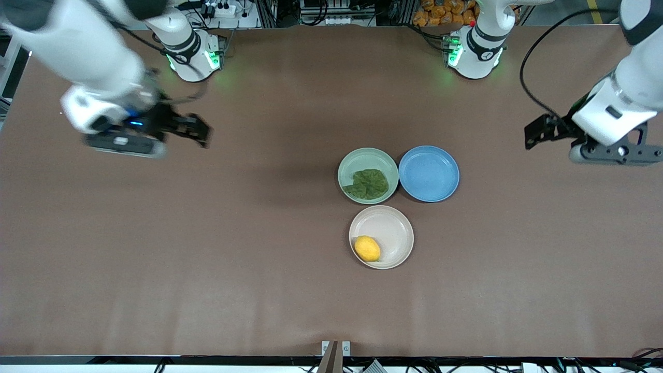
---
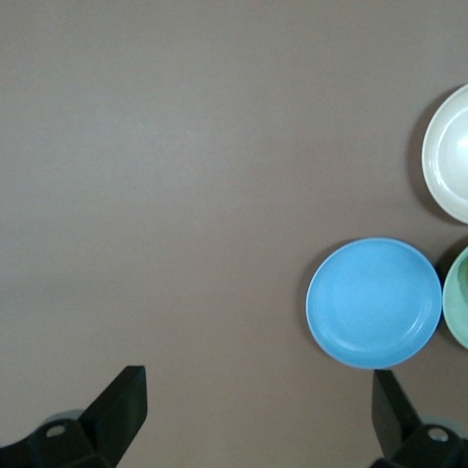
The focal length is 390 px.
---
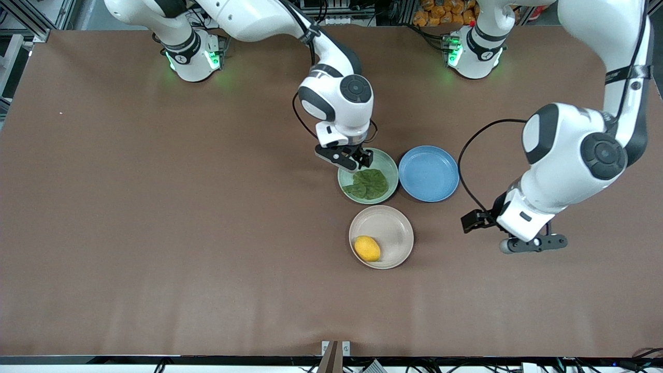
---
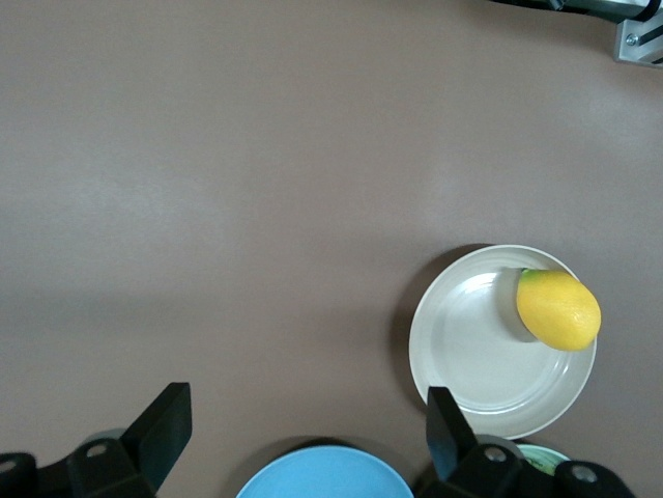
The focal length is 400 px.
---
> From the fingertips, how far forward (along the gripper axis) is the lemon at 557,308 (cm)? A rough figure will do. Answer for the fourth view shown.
20 cm along the approach axis.
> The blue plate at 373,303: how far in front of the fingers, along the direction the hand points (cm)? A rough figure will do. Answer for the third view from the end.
Around 41 cm to go.
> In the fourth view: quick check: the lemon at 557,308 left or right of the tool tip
Should be right.
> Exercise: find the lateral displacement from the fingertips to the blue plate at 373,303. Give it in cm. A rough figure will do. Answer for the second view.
I'd say 14 cm right.
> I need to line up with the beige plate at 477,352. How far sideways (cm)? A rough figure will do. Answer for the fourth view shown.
Approximately 16 cm right.
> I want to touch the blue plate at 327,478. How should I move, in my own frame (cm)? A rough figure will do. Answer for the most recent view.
About 0 cm right, 18 cm down and 22 cm forward.
